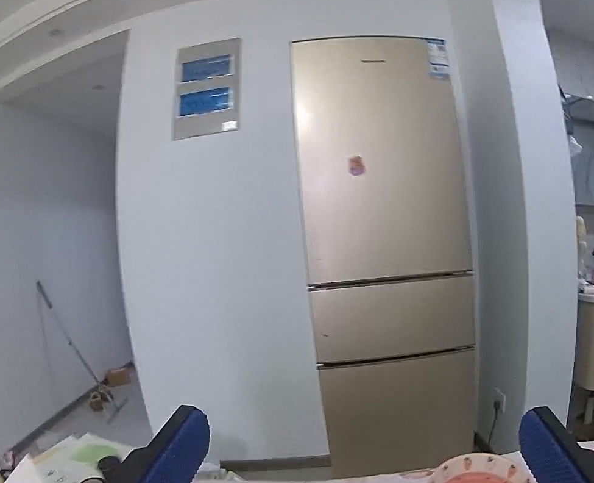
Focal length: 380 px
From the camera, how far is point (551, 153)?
roughly 44.8 inches
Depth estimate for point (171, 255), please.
roughly 66.3 inches
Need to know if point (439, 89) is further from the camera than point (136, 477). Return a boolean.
true
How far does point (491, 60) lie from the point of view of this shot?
roughly 49.8 inches
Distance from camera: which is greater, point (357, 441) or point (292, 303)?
point (292, 303)
